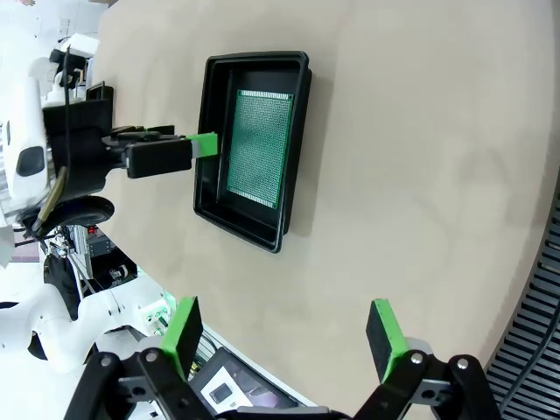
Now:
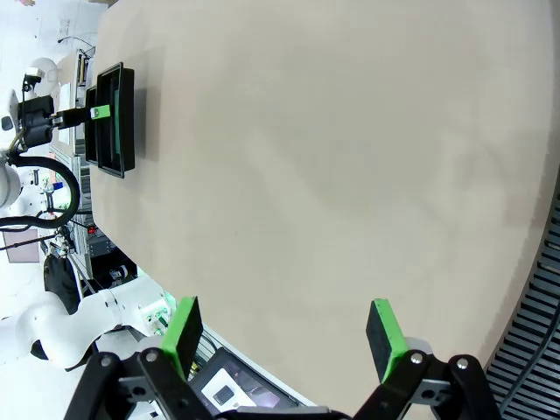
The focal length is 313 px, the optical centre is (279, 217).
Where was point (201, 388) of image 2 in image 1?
[201, 388]
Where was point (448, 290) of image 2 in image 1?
[449, 291]
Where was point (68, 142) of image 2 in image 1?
hidden
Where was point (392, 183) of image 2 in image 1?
[393, 183]
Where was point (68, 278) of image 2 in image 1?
[68, 278]
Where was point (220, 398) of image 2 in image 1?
[218, 397]
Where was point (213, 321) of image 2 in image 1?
[214, 322]
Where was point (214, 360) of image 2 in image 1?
[214, 359]
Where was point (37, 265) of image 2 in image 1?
[37, 265]
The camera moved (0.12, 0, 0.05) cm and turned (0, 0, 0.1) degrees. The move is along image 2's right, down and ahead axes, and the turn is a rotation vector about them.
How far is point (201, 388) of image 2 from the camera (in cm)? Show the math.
Match in image 1: (201, 388)
Lens distortion: too large to triangulate
Estimated depth ≈ 64.1 cm
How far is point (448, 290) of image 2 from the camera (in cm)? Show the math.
Match in image 1: (449, 291)
Lens distortion: too large to triangulate
Estimated depth ≈ 22.6 cm
